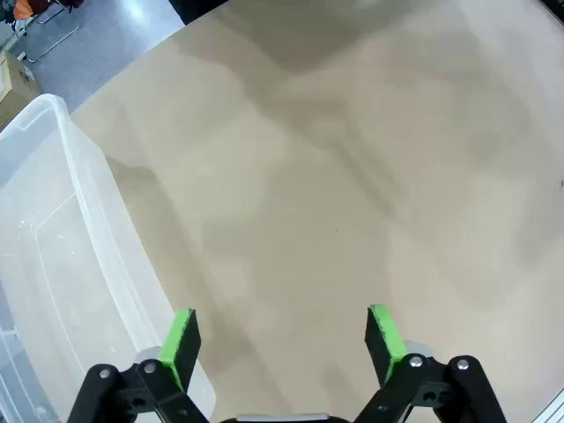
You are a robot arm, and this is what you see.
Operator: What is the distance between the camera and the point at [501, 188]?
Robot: About 0.249 metres from the camera.
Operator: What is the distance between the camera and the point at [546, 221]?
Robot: About 0.237 metres from the camera.
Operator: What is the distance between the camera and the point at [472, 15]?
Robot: About 0.285 metres from the camera.
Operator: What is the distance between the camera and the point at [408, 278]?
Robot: About 0.246 metres from the camera.
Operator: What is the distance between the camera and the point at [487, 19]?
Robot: About 0.282 metres from the camera.
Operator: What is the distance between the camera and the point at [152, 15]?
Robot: About 1.473 metres from the camera.
